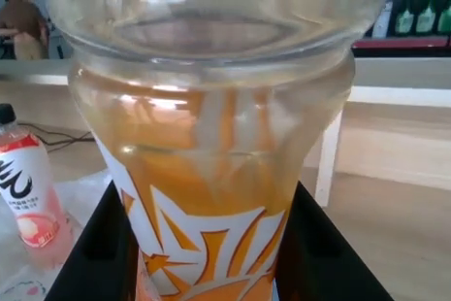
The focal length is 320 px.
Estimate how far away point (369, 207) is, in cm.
42.9
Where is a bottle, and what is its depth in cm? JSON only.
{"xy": [16, 154], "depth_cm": 34.0}
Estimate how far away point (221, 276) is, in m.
0.085
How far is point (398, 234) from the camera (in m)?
0.381
